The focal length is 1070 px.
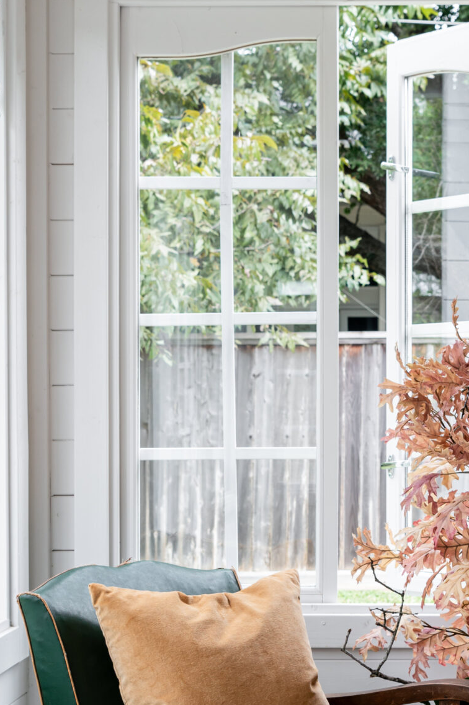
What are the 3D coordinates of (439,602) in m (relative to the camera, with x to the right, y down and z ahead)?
(0.38, 0.46, 1.91)

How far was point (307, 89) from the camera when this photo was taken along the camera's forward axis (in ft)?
9.18

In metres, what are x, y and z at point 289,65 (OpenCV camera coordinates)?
(0.14, -0.73, 2.80)

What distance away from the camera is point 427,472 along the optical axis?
2.00m

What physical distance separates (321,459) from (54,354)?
712 millimetres

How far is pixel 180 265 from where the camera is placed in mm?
2797

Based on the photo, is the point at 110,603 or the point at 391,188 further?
the point at 391,188

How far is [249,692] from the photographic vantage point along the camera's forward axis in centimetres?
200

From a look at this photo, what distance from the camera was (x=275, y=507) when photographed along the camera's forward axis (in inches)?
108

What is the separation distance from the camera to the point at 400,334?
2.92 meters

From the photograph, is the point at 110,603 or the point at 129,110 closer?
the point at 110,603

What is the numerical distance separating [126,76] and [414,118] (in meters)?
0.78

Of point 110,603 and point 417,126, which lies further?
point 417,126

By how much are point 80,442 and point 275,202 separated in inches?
30.9

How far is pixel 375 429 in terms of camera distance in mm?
2933

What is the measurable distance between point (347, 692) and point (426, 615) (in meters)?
0.27

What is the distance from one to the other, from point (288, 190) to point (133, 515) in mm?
920

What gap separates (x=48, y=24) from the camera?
2.77 m

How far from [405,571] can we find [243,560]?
0.82 metres

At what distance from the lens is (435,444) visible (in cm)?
198

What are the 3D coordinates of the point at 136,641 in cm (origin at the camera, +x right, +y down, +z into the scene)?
(-18, 55, 201)
